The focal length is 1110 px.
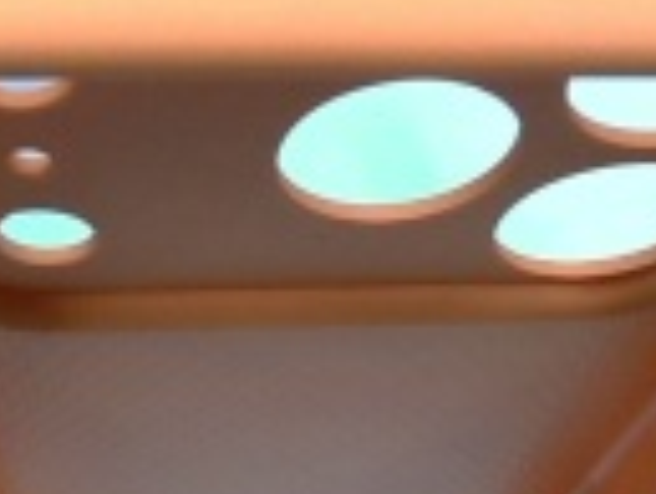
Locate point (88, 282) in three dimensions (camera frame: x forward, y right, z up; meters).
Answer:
(0.077, -0.017, -0.002)

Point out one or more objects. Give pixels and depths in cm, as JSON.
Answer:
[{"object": "case", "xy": [363, 333], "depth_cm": 8.2}]

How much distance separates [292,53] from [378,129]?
0.38 m

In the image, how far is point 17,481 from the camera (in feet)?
0.34

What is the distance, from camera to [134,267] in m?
0.07

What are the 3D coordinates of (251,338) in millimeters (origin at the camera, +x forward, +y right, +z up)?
(82, -6, -7)

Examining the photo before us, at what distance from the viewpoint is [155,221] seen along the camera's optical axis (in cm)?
7.1

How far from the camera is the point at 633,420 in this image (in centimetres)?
10.0

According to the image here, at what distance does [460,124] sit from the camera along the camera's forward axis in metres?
0.43

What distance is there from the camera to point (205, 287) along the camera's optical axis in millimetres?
79

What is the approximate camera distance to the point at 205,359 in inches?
3.29

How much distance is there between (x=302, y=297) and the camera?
0.08 metres

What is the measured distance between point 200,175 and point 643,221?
0.37 metres
